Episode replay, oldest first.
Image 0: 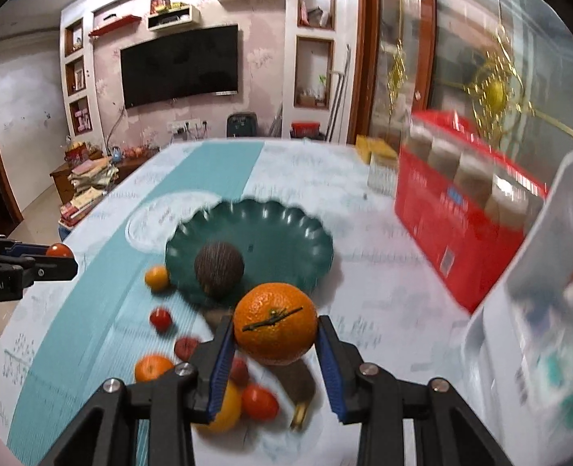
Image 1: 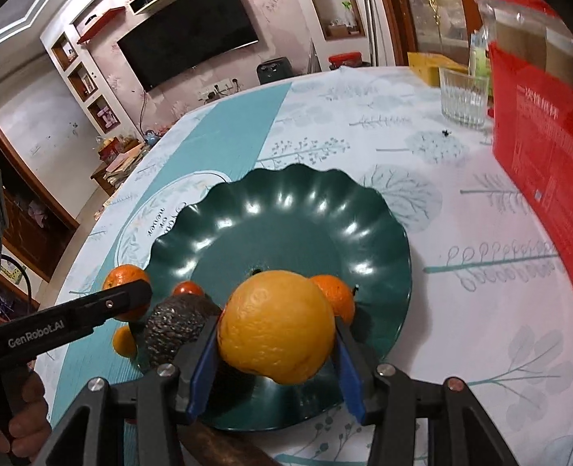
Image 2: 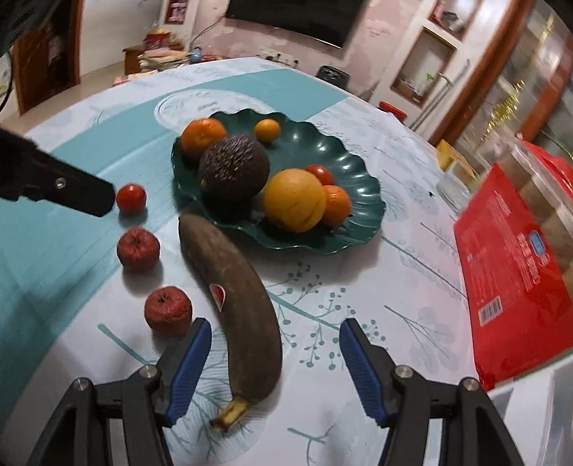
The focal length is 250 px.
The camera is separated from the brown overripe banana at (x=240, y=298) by 14 cm.
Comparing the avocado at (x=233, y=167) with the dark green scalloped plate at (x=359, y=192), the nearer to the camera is the avocado.
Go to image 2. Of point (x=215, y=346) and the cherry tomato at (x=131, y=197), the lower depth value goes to point (x=215, y=346).
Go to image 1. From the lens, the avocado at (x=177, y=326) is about 13 cm away.
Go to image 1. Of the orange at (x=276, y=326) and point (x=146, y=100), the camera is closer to the orange at (x=276, y=326).
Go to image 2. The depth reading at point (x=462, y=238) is 33 cm.
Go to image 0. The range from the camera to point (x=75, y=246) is 36 cm.
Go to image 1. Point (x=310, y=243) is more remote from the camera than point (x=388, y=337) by 8 cm.
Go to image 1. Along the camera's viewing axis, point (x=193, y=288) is 18 cm out.
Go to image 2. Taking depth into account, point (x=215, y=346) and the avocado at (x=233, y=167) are 13 cm apart.
